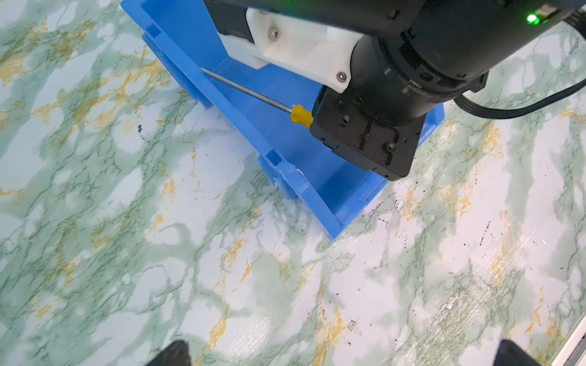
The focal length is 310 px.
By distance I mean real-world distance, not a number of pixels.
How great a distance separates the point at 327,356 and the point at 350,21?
0.283 meters

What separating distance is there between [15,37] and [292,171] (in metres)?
0.381

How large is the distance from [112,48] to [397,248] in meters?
0.381

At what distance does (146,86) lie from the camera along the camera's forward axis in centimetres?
37.0

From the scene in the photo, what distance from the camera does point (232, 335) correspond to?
1.011 ft

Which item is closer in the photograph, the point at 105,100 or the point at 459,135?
the point at 459,135

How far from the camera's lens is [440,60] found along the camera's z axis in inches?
5.12

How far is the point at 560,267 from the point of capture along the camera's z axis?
0.985ft

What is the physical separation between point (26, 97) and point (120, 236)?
18.1cm

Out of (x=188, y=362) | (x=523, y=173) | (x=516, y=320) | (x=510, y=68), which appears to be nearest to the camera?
(x=188, y=362)

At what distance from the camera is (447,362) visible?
290 millimetres

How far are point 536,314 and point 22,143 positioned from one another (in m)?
0.557

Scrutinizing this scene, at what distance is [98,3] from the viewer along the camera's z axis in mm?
399

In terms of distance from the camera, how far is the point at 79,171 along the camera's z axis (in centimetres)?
35.2

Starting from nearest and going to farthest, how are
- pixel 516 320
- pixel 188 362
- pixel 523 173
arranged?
pixel 188 362, pixel 516 320, pixel 523 173

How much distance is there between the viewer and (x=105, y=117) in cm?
36.4

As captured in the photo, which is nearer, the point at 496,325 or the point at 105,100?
the point at 496,325

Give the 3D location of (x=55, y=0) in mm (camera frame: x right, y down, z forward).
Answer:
(-273, -199, 402)

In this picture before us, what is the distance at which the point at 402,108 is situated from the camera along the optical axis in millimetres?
171

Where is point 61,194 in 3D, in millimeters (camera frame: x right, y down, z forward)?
(-230, 11, 347)

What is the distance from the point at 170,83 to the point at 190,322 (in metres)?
0.239

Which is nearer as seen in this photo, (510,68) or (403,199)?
(403,199)

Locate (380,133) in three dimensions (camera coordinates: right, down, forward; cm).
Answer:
(5.7, -2.9, 19.1)
